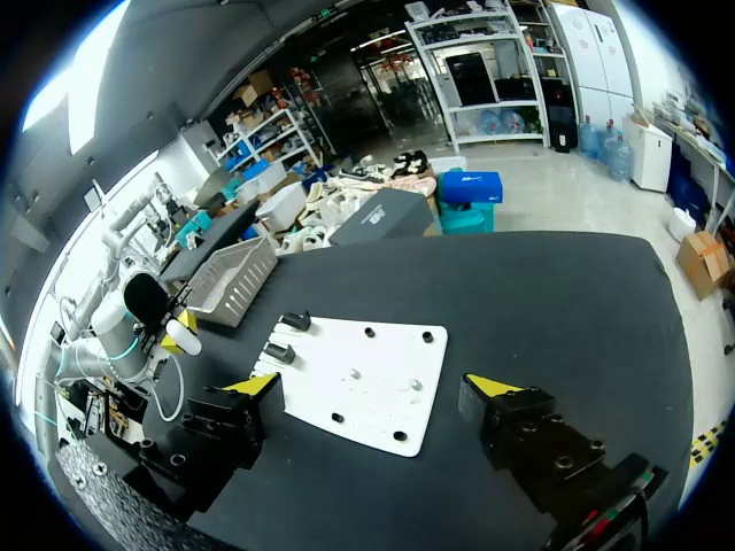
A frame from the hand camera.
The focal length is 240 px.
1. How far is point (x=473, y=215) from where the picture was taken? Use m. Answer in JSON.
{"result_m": 1.134}
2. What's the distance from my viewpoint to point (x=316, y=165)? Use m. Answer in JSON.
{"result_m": 3.286}
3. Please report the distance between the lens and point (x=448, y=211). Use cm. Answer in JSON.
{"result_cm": 123.5}
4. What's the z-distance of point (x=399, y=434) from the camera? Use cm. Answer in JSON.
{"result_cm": 21.6}
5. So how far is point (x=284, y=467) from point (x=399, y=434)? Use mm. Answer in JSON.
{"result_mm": 169}
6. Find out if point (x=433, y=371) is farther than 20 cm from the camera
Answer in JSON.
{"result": true}
